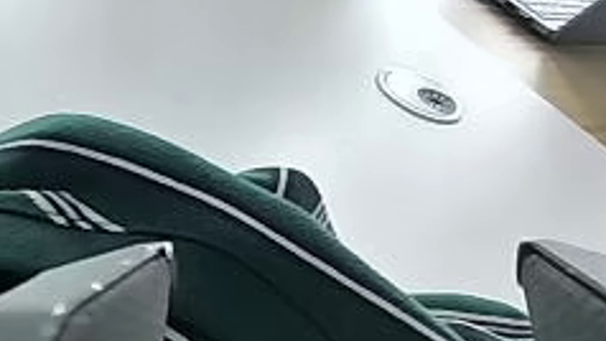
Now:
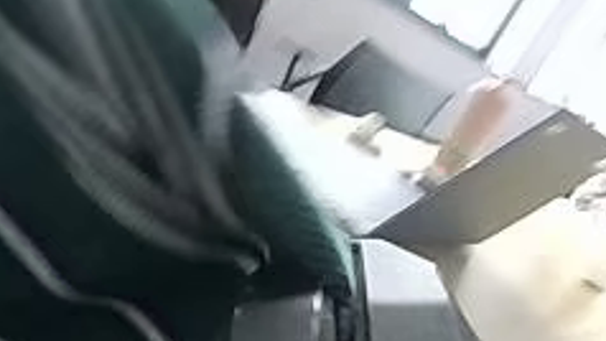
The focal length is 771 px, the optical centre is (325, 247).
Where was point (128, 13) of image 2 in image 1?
moved
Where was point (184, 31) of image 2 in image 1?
moved
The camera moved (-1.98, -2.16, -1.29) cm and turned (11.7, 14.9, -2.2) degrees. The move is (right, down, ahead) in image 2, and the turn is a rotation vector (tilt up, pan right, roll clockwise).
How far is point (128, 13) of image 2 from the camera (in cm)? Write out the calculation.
Same point in image 1: it moved, so can't triangulate
Depth ≈ 8.4 cm
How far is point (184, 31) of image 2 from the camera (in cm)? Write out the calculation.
Same point in image 1: it moved, so can't triangulate
Depth ≈ 8.3 cm
